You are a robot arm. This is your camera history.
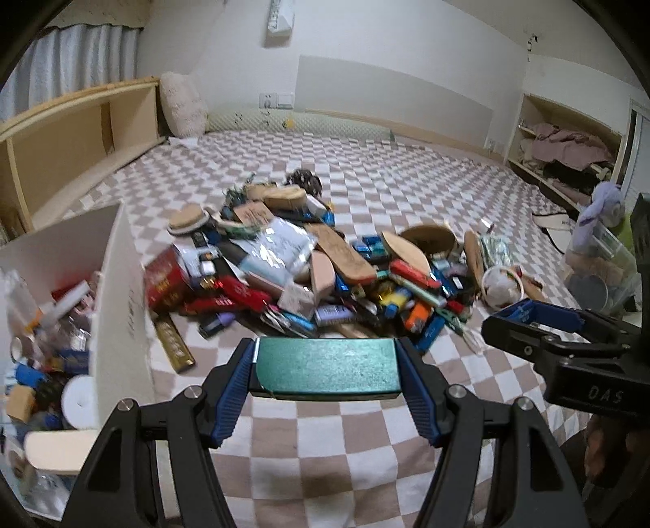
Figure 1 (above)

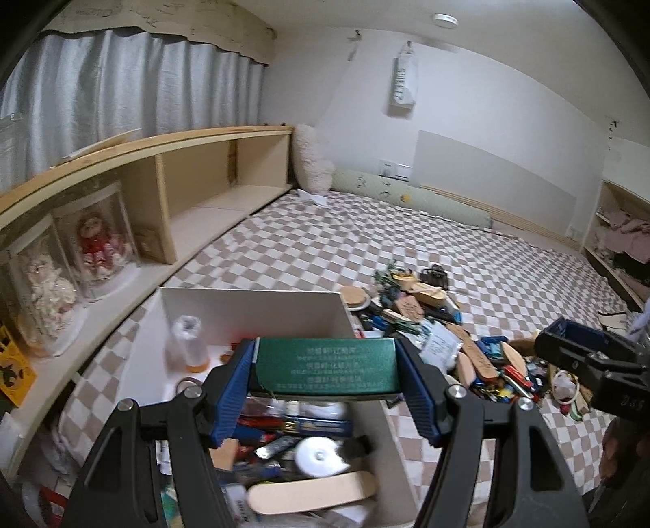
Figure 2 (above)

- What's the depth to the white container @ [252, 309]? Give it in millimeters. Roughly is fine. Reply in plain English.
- The photo places the white container @ [252, 309] at a depth of 340 millimetres.
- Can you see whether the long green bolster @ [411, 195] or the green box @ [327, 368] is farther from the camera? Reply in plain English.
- Comparing the long green bolster @ [411, 195] with the green box @ [327, 368], the object at greater depth is the long green bolster.
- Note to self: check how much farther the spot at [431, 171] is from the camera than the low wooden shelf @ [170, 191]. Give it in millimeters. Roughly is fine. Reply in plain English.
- Behind the low wooden shelf @ [170, 191], at a greater camera distance, sits the spot at [431, 171], by 459 millimetres.
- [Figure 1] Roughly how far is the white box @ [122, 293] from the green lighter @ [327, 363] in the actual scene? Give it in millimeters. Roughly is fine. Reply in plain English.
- From the white box @ [122, 293] to the green lighter @ [327, 363] it is 194 millimetres.
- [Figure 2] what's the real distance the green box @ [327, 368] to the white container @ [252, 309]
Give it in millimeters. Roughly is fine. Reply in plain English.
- The white container @ [252, 309] lies at a distance from the green box @ [327, 368] of about 258 millimetres.
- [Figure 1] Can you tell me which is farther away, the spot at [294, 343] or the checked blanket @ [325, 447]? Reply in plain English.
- Of the spot at [294, 343] and the checked blanket @ [325, 447], the camera is farther from the checked blanket @ [325, 447].
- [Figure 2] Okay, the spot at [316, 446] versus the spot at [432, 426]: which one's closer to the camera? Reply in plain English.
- From the camera's viewpoint, the closer of the spot at [316, 446] and the spot at [432, 426] is the spot at [432, 426].
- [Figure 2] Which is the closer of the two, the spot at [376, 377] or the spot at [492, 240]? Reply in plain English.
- The spot at [376, 377] and the spot at [492, 240] differ in depth, and the closer of them is the spot at [376, 377].
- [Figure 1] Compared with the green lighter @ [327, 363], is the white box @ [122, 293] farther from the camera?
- Yes
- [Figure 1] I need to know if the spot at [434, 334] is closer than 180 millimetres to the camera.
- No
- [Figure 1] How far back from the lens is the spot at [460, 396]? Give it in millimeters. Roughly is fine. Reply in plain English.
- The camera is separated from the spot at [460, 396] by 66 millimetres.
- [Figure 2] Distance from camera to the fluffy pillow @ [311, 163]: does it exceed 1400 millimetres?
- No
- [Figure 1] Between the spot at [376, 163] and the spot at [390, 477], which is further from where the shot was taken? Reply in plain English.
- Comparing the spot at [376, 163] and the spot at [390, 477], the more distant object is the spot at [376, 163].
